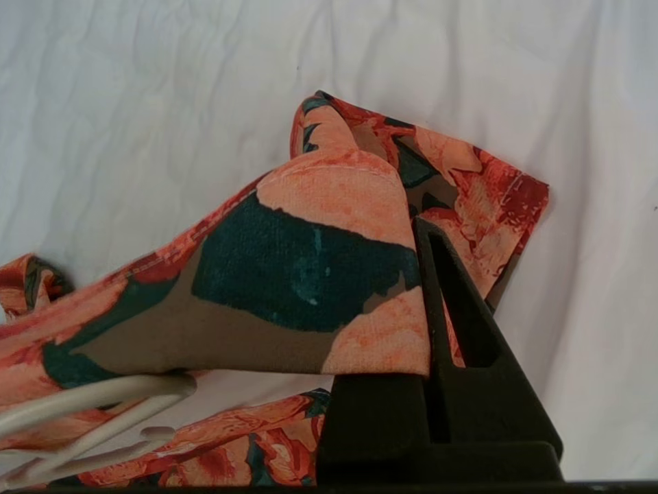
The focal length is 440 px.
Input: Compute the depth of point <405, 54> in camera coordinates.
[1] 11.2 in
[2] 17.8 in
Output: 1
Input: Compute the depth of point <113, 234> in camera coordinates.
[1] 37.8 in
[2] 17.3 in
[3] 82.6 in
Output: 2
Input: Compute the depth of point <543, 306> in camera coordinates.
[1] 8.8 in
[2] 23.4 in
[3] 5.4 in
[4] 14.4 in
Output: 1
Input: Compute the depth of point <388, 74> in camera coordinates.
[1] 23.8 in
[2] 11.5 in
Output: 2
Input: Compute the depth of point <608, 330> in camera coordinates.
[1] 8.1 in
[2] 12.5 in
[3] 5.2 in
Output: 1
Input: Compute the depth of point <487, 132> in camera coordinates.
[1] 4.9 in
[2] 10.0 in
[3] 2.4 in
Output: 2
